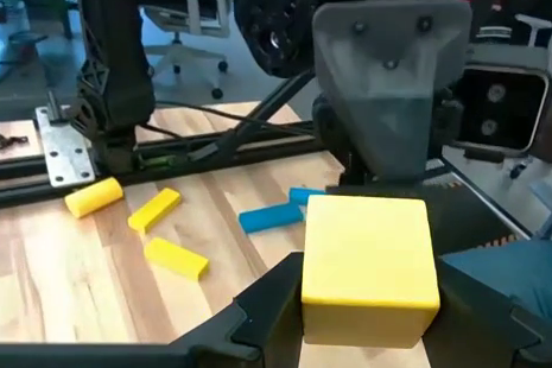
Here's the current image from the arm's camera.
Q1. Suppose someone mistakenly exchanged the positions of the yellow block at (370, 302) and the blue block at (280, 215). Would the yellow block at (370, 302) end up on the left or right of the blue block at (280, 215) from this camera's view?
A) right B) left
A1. B

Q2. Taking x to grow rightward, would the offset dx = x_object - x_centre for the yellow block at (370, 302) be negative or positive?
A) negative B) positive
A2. B

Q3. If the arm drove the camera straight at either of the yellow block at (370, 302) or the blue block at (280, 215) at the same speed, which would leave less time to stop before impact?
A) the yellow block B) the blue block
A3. A

